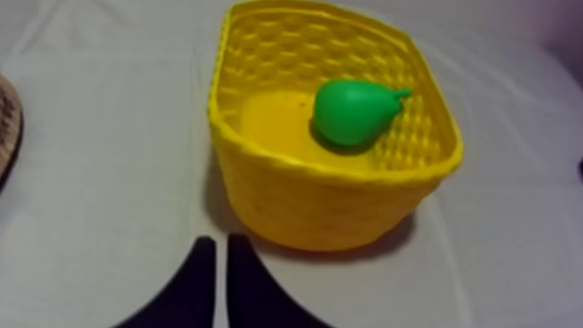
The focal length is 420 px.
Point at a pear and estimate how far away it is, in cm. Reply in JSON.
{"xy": [357, 106], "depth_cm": 35.6}
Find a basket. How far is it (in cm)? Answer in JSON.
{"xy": [317, 198], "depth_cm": 24.7}
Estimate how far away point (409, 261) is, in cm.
30.8
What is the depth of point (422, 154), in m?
0.306
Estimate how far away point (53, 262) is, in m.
0.277
